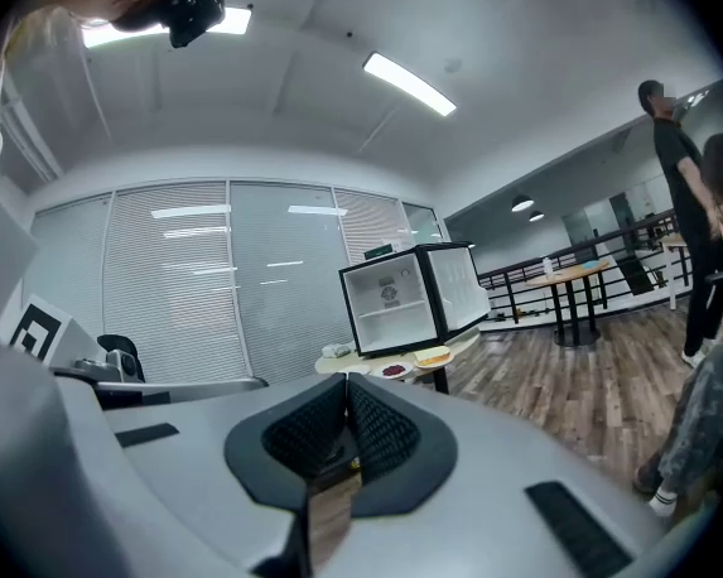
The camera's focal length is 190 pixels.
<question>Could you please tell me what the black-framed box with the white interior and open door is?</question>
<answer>It looks like a small fridge with its door open.</answer>
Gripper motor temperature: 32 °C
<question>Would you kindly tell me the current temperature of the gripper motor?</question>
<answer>The gripper motor temperature is 32 °C.</answer>
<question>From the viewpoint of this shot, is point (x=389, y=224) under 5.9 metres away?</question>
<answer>yes</answer>
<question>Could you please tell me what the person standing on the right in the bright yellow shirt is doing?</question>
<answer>The standing person's shirt is black, not yellow.</answer>
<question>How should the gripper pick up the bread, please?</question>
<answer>Grip it gently from the sides with light force so that it isn't squashed.</answer>
